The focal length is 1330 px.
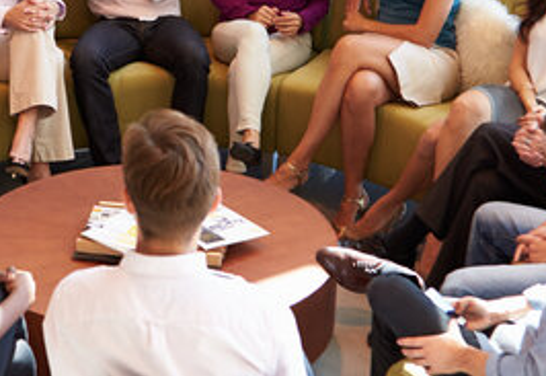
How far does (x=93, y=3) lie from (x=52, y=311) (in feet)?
8.95

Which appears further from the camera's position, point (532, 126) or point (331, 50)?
point (331, 50)

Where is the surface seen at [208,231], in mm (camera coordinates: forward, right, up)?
(3653, -177, -118)

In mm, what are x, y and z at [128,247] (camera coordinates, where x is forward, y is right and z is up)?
(3506, -381, -158)

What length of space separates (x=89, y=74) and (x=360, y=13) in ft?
3.26

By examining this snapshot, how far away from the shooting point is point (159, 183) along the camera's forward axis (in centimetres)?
231

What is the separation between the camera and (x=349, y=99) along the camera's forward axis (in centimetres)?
452

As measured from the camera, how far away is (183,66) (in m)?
4.69

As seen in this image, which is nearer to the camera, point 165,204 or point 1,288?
point 165,204

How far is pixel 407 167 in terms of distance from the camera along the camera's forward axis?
4.39 m

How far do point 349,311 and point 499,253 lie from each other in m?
0.62

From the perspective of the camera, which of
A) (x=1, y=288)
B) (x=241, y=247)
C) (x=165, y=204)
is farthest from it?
(x=241, y=247)

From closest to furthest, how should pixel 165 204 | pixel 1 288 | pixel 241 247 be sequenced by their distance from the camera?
1. pixel 165 204
2. pixel 1 288
3. pixel 241 247

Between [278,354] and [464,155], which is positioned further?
[464,155]

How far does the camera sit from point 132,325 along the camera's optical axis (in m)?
2.30

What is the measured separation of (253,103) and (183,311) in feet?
7.81

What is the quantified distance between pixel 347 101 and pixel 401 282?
1.60 m

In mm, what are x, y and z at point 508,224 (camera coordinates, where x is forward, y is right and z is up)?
(3653, 627, -97)

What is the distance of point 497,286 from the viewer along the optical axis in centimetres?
335

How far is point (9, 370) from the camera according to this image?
2.90m

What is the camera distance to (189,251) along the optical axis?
236 centimetres

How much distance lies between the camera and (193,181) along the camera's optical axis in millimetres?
2319

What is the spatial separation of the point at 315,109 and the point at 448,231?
757 millimetres
